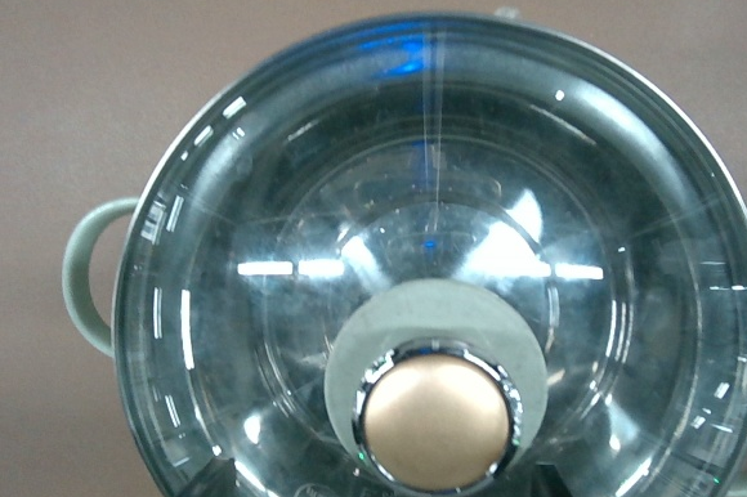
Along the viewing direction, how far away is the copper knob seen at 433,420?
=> 12.7 centimeters.
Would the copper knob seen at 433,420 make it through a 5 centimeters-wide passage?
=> Yes.
